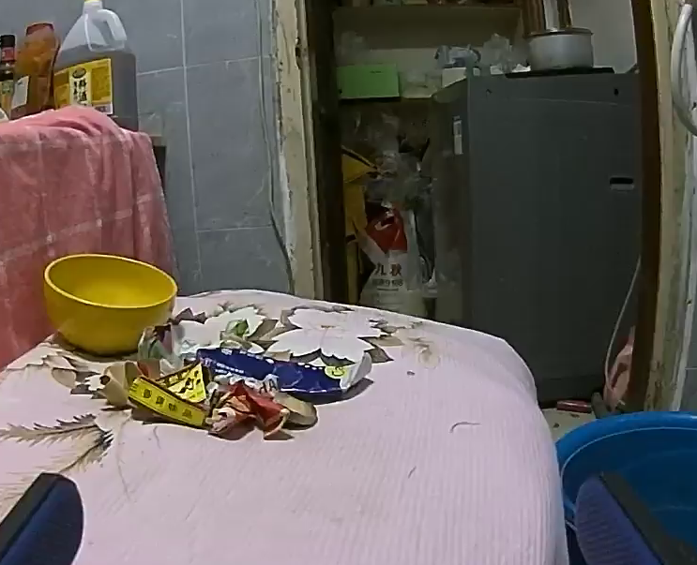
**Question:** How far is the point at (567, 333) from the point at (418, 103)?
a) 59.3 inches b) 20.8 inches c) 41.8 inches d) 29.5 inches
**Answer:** c

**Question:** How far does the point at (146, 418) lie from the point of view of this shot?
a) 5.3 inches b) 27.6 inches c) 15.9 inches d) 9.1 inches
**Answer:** c

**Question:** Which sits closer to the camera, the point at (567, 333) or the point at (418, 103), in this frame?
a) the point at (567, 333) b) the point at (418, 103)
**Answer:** a

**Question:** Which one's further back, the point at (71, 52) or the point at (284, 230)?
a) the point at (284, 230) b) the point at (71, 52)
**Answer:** a

